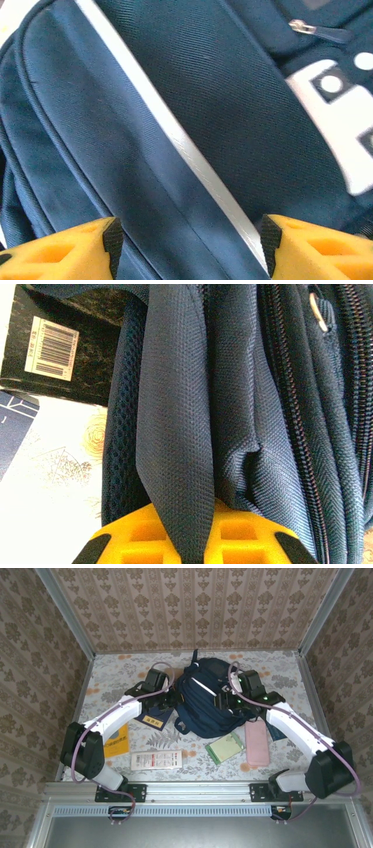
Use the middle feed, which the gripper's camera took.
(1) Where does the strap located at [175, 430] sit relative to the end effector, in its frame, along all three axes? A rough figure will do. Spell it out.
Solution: left by one centimetre, up by four centimetres, back by one centimetre
